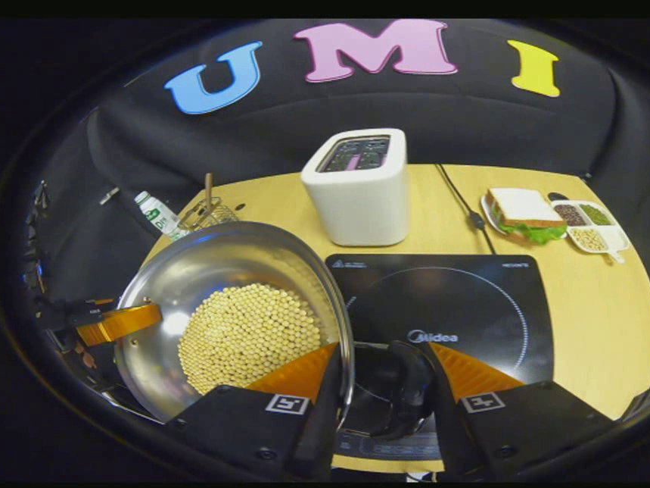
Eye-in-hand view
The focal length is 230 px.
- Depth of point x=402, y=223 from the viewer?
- ~30.2 centimetres
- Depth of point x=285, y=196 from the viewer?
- ~52.7 centimetres
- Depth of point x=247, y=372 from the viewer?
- ~16.5 centimetres
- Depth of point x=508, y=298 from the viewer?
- ~18.1 centimetres
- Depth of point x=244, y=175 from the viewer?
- ~76.1 centimetres
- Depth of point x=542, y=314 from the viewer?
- ~14.8 centimetres
